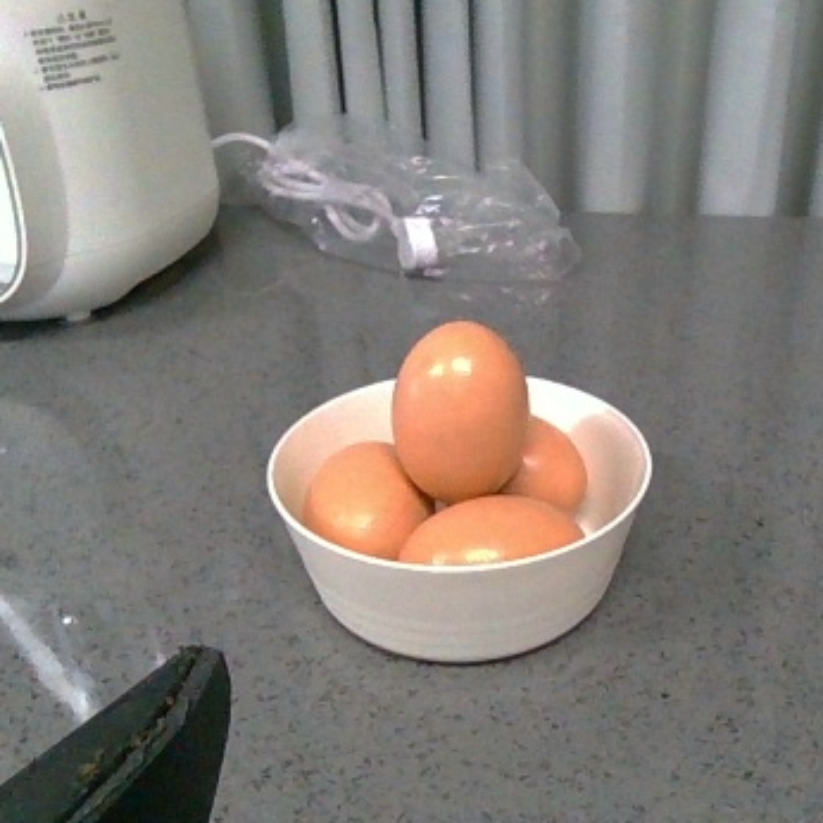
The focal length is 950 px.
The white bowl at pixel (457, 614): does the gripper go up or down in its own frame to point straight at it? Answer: In gripper coordinates, pointing straight at the white bowl at pixel (457, 614) requires the gripper to move down.
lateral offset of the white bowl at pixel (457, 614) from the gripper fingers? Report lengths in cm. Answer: To be in line with the white bowl at pixel (457, 614), the fingertips should slide 2.6 centimeters to the left.
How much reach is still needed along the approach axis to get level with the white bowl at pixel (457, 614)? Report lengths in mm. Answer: The gripper's remaining advance to be level with the white bowl at pixel (457, 614) is 131 millimeters.
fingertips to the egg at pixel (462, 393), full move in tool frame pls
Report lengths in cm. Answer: The fingertips will meet the egg at pixel (462, 393) after a gripper-frame move of 2.6 centimeters to the left, 5.1 centimeters down and 17.5 centimeters forward.
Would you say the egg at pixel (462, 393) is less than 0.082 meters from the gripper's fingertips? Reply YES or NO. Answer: NO
